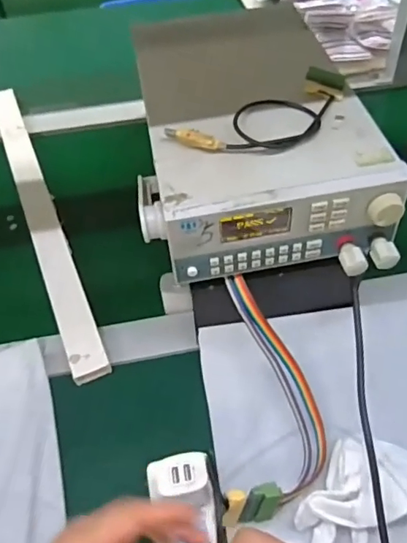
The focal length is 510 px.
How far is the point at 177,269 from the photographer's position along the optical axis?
0.47 m

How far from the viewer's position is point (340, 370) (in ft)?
1.75

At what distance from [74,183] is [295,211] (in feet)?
1.55

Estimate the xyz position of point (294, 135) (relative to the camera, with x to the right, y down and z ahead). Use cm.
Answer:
(8.4, -12.7, 46.2)

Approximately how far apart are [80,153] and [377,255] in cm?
52.9

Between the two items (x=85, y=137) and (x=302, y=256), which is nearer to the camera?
(x=302, y=256)

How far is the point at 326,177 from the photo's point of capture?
44.1 centimetres

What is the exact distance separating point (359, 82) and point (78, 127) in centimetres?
49.9

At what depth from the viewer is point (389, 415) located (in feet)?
1.74

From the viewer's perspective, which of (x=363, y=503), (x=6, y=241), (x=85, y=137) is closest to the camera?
(x=363, y=503)

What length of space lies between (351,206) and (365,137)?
7.4 centimetres

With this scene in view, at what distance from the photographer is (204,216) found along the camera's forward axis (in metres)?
0.42

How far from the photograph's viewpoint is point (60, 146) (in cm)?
81.5

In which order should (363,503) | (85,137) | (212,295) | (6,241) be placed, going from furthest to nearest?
1. (85,137)
2. (6,241)
3. (212,295)
4. (363,503)

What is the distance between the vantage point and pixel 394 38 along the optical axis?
842 millimetres

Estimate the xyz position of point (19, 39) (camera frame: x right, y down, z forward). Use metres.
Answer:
(-0.395, -0.503, 1.073)

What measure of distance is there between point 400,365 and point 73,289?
372 mm

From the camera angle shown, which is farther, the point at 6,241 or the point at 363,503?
the point at 6,241

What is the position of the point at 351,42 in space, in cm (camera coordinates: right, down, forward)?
(26.8, -41.9, 89.6)

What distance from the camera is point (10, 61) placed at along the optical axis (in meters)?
1.09

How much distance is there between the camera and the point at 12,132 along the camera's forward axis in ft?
2.60

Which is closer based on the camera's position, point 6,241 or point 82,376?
point 82,376

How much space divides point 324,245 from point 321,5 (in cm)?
62.5
